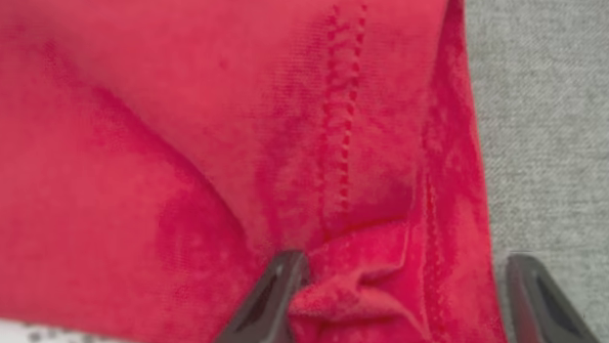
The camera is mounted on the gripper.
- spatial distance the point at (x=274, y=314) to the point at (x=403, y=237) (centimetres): 2.8
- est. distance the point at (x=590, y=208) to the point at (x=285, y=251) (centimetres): 6.5
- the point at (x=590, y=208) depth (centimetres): 10.0
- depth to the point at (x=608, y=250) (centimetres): 9.5
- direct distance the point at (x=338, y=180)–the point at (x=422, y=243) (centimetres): 2.0
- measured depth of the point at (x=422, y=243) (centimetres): 9.4
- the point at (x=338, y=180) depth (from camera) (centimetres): 9.7
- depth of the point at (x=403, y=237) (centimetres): 9.3
